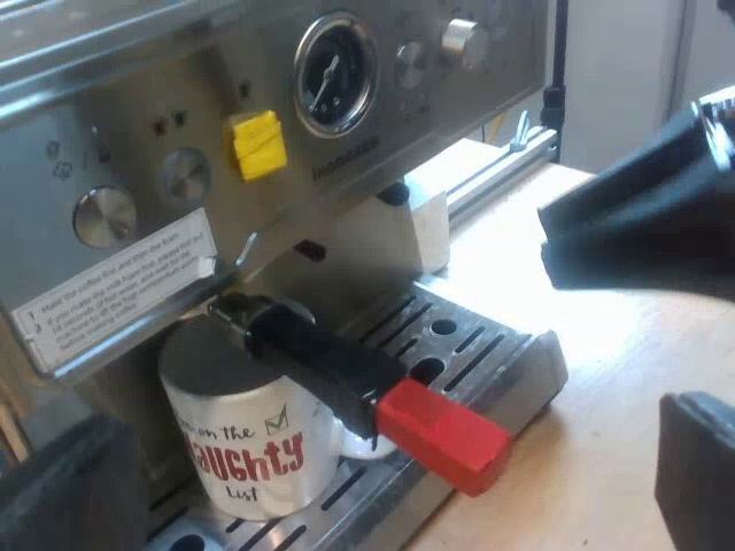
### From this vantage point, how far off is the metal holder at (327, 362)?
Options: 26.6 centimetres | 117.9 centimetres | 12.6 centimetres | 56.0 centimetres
26.6 centimetres

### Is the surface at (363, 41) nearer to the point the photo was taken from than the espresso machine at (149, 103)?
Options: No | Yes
No

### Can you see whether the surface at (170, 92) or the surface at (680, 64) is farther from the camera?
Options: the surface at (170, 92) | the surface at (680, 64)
the surface at (680, 64)

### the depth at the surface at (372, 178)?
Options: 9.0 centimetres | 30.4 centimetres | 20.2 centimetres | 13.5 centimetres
30.4 centimetres

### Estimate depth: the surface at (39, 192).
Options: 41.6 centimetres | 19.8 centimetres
19.8 centimetres

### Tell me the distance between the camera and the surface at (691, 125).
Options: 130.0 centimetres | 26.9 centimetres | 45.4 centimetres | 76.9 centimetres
26.9 centimetres

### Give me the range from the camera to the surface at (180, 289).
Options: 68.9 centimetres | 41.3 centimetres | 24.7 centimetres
24.7 centimetres

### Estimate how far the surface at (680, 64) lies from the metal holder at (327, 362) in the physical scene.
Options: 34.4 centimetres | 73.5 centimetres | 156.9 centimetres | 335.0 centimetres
156.9 centimetres

